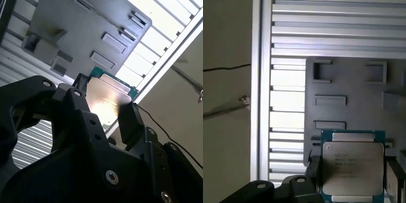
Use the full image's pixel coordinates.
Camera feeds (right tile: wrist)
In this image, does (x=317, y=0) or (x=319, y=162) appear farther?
(x=317, y=0)

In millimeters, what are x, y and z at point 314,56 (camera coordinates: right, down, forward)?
(19, -83, 411)

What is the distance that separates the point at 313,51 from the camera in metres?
0.413

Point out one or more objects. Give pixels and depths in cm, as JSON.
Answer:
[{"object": "cpu", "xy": [353, 170], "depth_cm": 15.4}, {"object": "grey fixture plate", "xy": [362, 99], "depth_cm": 40.0}]

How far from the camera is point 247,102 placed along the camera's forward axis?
95.7 cm

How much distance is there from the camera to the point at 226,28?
129.4 cm

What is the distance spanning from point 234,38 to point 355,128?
3.550ft

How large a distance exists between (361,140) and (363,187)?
1.26 inches

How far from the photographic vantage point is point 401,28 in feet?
1.262

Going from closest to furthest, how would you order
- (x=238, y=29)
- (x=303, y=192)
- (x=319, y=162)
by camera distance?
1. (x=303, y=192)
2. (x=319, y=162)
3. (x=238, y=29)

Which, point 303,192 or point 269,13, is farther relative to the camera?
point 269,13

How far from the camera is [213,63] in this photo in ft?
4.334

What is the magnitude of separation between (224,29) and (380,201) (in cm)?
133.3

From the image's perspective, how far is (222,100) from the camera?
1.329m

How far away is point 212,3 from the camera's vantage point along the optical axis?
4.251 feet

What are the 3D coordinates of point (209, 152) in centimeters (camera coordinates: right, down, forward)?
(-53.6, 29.5, 136.9)

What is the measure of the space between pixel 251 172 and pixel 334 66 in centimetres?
25.6

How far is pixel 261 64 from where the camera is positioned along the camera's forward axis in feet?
1.422
